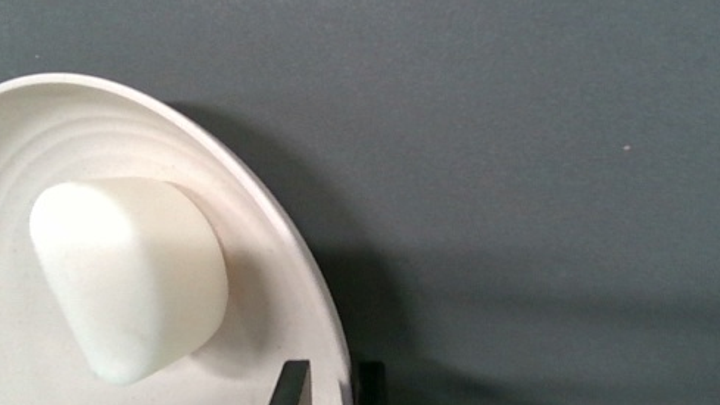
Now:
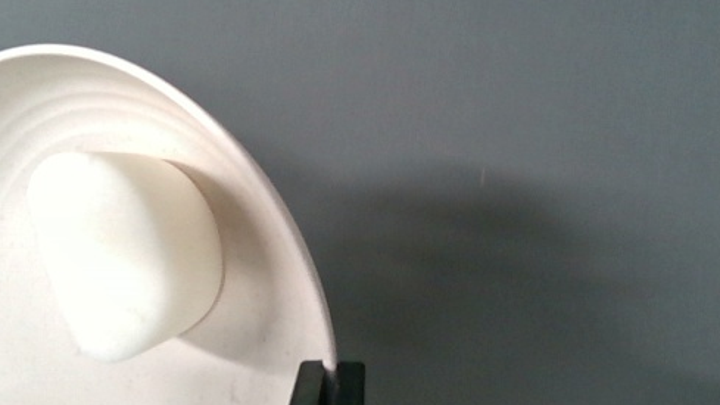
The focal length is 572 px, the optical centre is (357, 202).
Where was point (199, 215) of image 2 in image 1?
moved
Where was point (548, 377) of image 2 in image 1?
[524, 32]
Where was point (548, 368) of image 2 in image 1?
[521, 12]
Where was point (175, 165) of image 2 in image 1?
moved
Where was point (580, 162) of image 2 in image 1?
out of view
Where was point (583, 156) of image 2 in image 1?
out of view
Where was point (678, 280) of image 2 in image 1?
out of view
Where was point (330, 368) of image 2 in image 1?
on the gripper
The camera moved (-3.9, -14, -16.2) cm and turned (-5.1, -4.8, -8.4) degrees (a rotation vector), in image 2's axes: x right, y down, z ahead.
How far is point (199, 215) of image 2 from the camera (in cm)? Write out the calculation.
Same point in image 1: it moved, so can't triangulate
Estimated depth ≈ 16.9 cm
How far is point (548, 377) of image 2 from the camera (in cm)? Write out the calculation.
Same point in image 1: (524, 32)
Lens distortion: small
Without the rotation = (524, 32) rotated by (5.1, 4.8, 8.4) degrees = (612, 1)
Shift in y = 1 − 377 = -376 px
Pixels from centre = 1 − 202 = -201 px
Depth = (focal length × move down − pixels from centre × move ahead) / shift = (572 × (-14) − (-201) × (-16.2)) / (-376) = (-8008 − 3256.2) / (-376) = -11264.2 / (-376) = 30.0 cm
